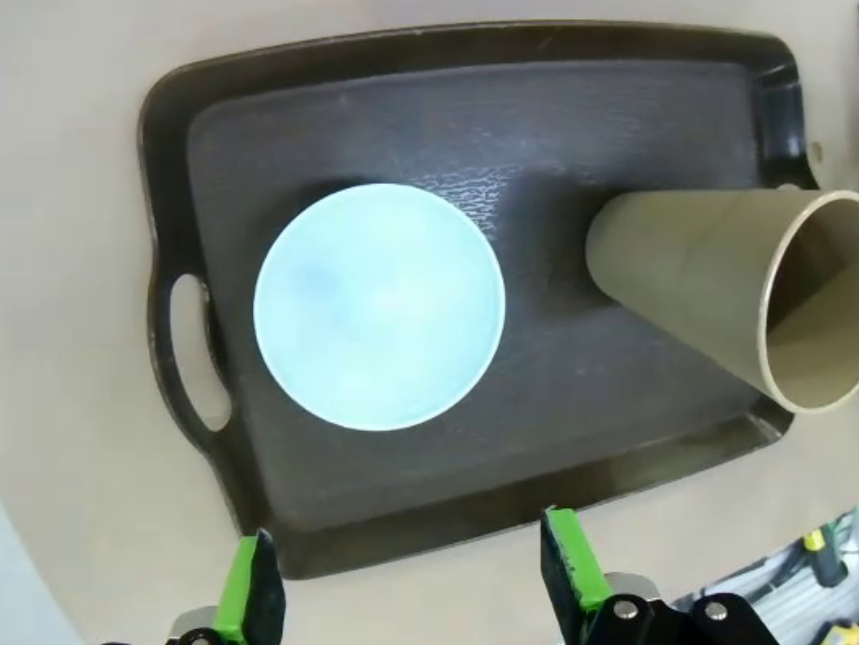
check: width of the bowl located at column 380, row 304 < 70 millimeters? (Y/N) N
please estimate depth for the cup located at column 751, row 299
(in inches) 7.3 inches
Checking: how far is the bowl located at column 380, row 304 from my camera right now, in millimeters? 269 millimeters
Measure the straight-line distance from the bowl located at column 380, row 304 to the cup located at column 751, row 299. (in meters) 0.160 meters
